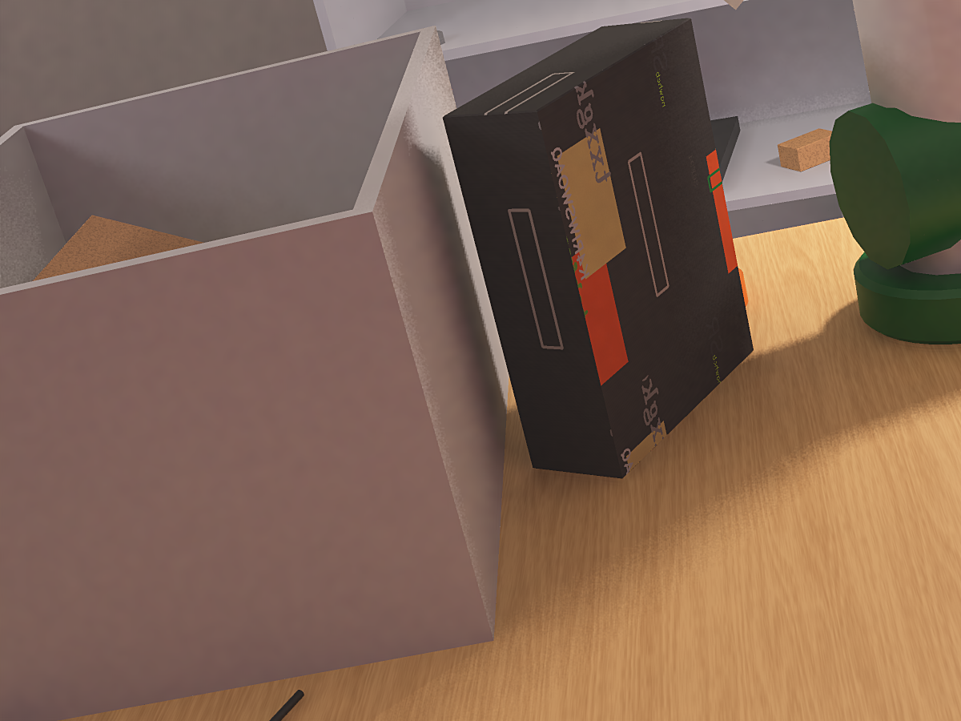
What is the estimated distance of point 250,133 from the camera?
1.039m

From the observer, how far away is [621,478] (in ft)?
2.784

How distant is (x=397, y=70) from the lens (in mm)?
1018

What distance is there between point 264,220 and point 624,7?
0.788 metres

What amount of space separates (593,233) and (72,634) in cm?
33.3

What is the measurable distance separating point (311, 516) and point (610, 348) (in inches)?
8.18

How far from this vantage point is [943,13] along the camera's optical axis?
852 millimetres

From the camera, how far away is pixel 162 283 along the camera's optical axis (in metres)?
0.665

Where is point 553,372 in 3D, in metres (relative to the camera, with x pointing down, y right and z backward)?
(0.006, 0.040, -0.841)

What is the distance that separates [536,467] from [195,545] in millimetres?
236

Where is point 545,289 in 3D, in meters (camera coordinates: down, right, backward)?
(-0.038, 0.035, -0.817)

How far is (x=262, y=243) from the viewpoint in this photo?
65.6 cm

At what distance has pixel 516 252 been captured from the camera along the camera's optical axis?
0.817 metres

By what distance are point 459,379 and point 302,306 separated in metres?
0.148

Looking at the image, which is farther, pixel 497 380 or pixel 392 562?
pixel 497 380

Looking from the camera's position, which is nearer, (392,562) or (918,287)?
(392,562)

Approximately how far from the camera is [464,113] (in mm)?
798

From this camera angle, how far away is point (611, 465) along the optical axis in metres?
0.847

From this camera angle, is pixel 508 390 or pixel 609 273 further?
pixel 508 390

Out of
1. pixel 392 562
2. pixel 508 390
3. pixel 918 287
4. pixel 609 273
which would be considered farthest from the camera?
pixel 508 390

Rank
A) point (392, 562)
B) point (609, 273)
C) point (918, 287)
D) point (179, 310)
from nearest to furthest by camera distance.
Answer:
1. point (179, 310)
2. point (392, 562)
3. point (609, 273)
4. point (918, 287)

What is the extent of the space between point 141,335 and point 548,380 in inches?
10.00

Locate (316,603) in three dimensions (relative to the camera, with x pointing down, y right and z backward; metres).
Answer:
(0.115, -0.078, -0.727)
